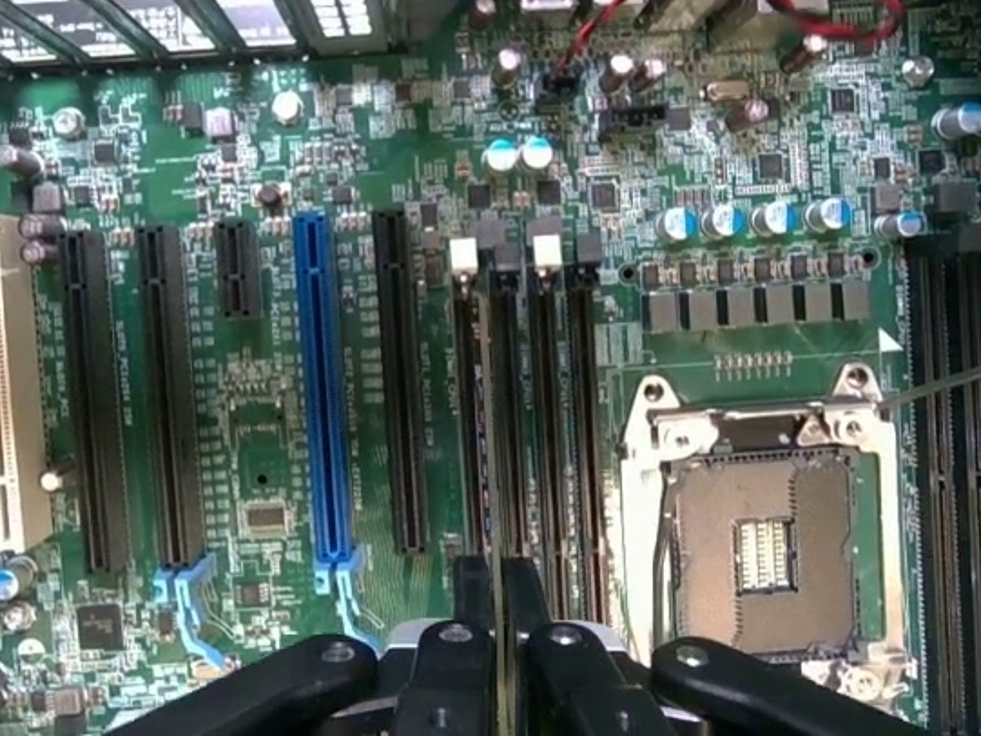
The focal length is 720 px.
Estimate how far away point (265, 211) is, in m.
0.19
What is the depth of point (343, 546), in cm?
18.6
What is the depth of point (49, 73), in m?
0.19
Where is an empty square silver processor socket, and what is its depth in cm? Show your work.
Position in the image: (760, 552)
Opposite edges: (613, 534), (901, 520)
Apparent size = sqrt((901 - 613)^2 + (534 - 520)^2) = 288 px
Actual size ≈ 8.0 cm
Depth = focal length * actual size / apparent size = 720 * 8.0 / 288 = 20.0 cm
